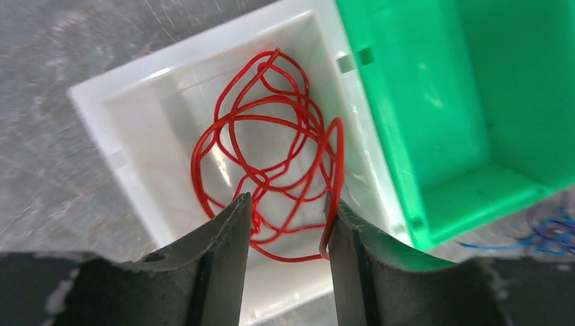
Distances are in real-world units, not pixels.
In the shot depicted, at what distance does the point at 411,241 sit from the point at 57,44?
0.812ft

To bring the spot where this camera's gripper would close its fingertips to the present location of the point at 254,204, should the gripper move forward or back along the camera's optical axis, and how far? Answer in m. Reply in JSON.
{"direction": "forward", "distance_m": 0.069}

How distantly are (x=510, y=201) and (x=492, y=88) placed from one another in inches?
3.13

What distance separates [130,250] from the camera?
222 millimetres

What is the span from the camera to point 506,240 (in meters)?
0.26

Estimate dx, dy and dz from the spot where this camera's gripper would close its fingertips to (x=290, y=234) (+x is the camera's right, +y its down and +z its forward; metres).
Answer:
(0.001, 0.036, 0.080)

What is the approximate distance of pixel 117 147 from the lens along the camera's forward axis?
0.13m

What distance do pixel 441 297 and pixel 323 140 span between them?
0.15m

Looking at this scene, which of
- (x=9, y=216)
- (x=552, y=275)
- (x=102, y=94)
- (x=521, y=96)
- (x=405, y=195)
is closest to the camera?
(x=552, y=275)

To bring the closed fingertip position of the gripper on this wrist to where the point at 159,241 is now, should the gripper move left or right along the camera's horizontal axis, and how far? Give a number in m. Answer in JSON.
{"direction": "left", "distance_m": 0.061}

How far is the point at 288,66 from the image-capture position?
191 mm

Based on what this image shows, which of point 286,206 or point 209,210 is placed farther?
point 286,206

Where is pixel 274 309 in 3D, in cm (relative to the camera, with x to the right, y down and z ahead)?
(-1.2, 9.8, 19.5)

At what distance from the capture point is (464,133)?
0.23m

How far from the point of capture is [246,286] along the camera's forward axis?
21.0 centimetres

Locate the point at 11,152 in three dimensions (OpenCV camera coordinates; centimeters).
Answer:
(-19.1, -0.7, 19.7)

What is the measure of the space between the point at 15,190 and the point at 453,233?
0.31m

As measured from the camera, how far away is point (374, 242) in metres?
0.09

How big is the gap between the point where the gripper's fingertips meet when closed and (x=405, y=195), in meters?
0.06

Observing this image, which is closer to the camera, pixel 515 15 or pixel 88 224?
pixel 515 15

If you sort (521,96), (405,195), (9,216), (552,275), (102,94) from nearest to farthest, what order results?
(552,275) < (102,94) < (405,195) < (521,96) < (9,216)

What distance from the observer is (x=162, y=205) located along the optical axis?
14.3 cm

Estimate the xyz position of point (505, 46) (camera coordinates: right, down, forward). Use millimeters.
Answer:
(133, -73, 181)

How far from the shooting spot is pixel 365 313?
0.240 feet

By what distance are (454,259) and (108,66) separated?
1.023ft

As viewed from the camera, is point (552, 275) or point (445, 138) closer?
point (552, 275)

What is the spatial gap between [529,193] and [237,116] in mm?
205
